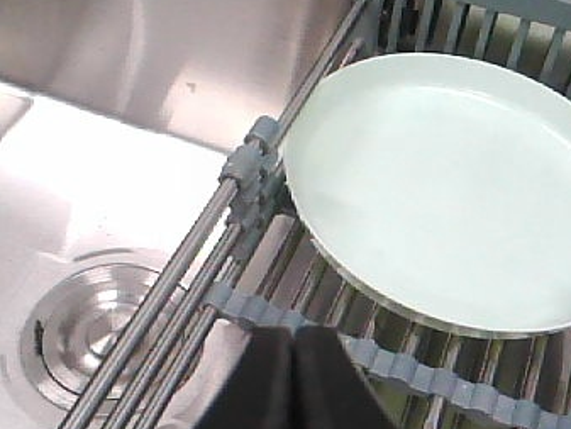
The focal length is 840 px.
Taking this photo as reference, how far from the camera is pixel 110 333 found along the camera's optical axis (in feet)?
1.694

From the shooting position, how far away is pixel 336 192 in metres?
0.411

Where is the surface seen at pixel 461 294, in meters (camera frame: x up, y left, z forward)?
(-0.036, -0.079, 0.375)

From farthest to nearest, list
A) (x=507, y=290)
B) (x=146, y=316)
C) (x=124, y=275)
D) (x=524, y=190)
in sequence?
(x=124, y=275), (x=524, y=190), (x=507, y=290), (x=146, y=316)

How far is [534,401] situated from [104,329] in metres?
0.270

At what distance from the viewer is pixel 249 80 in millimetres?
555

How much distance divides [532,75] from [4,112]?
0.393 m

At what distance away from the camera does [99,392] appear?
291 mm

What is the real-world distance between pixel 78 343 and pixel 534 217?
0.278 m

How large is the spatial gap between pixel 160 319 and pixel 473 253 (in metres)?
0.153

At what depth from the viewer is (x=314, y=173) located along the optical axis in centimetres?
41.2

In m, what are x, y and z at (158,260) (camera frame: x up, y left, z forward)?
(-0.030, 0.084, 0.552)

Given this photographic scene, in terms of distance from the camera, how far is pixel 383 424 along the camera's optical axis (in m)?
0.090

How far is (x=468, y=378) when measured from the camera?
0.364 metres

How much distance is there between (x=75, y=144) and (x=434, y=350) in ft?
1.151

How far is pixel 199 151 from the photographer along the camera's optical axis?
61.6 centimetres

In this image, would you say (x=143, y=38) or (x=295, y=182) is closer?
(x=295, y=182)

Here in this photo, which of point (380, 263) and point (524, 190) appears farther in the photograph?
point (524, 190)

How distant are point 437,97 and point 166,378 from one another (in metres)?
0.231

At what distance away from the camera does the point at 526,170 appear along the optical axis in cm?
43.3

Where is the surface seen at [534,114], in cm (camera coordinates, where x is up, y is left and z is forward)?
(5.5, -13.6, 45.4)

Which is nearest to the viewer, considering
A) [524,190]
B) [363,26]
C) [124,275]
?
[524,190]

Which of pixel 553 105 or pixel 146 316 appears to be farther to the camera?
pixel 553 105
